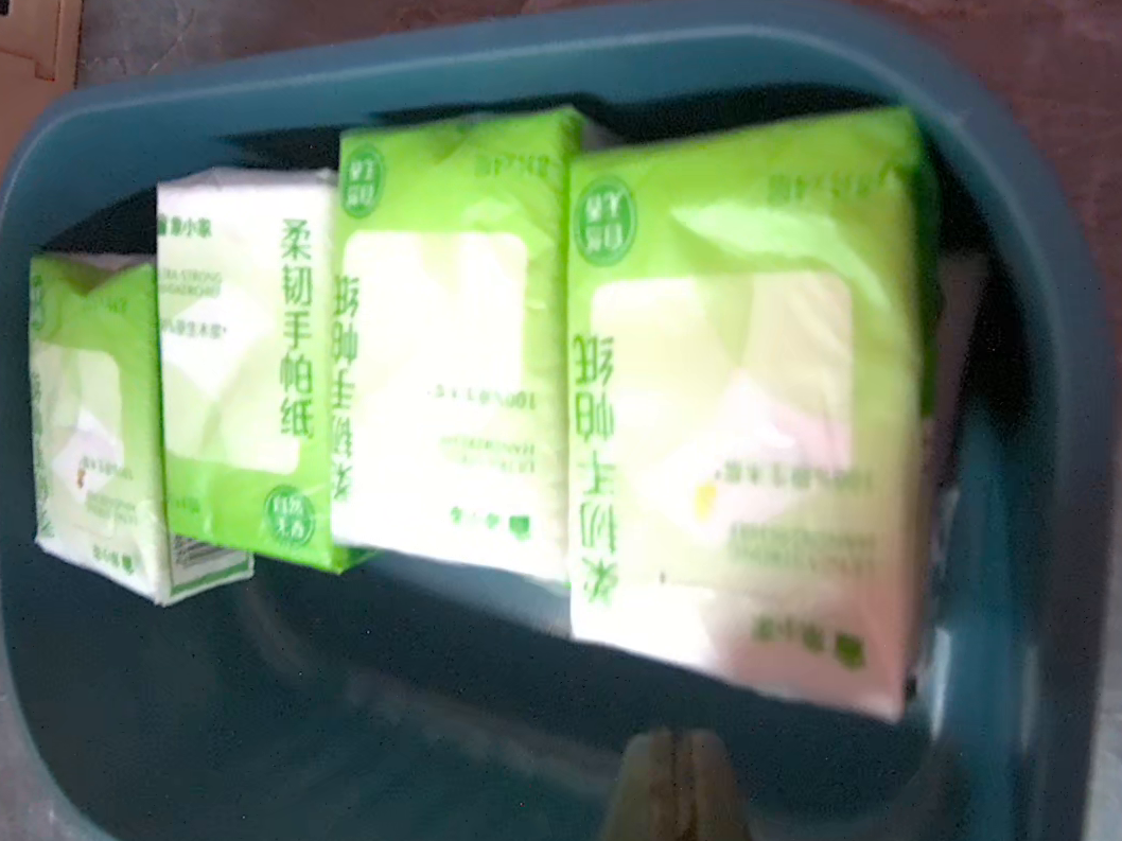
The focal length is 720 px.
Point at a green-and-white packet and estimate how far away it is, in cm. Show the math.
Position in the image: (99, 473)
Endpoints: (45, 255), (161, 603)
Size in the image = sqrt((161 - 45)^2 + (603 - 255)^2) = 367 px
True size ≈ 8.3 cm
Depth = focal length * true size / size in the image = 720 * 8.3 / 367 = 16.3 cm
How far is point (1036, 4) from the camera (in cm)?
13.5
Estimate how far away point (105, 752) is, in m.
0.183
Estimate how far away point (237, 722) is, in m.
0.201
